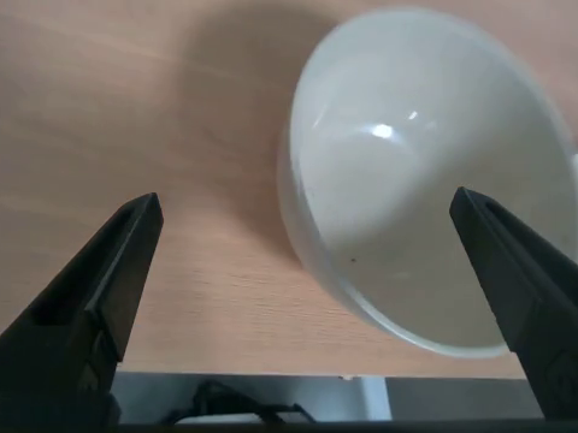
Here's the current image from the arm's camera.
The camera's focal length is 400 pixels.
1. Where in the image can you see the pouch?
The camera can't see the pouch from here.
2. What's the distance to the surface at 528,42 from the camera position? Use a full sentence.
In camera coordinates, the surface at 528,42 has a depth of 28.3 centimeters.
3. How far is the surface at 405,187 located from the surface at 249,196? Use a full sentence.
Measured point to point, the surface at 405,187 and the surface at 249,196 are 8.3 centimeters apart.
